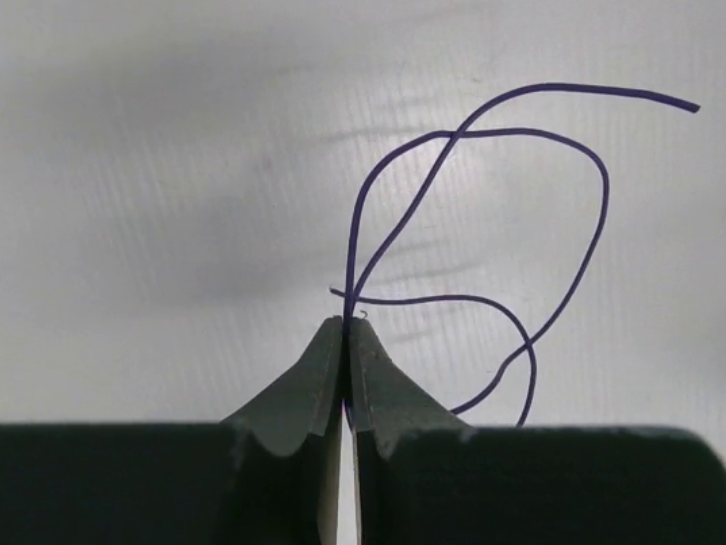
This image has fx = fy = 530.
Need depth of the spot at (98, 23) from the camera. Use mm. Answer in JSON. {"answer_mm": 175}
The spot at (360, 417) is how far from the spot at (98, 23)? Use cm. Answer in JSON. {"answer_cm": 16.8}
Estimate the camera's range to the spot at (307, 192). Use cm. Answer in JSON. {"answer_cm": 19.7}
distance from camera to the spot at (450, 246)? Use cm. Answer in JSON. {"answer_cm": 20.7}
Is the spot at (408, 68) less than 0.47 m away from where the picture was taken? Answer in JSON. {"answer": true}
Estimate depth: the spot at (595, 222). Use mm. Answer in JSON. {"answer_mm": 210}
